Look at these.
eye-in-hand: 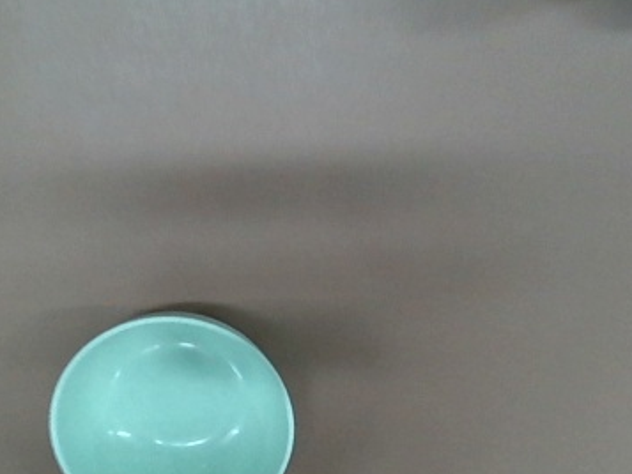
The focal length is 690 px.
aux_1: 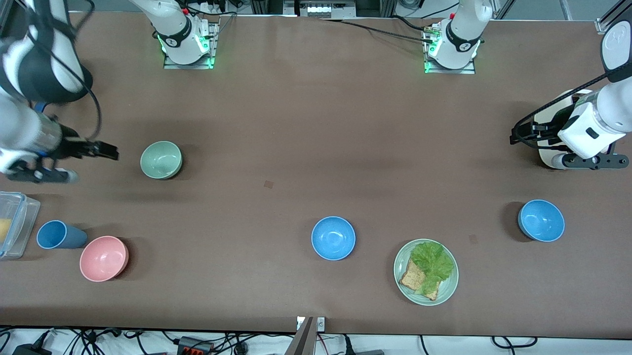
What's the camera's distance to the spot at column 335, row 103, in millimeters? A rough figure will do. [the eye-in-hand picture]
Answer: 388
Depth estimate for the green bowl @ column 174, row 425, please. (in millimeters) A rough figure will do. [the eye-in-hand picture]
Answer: 412
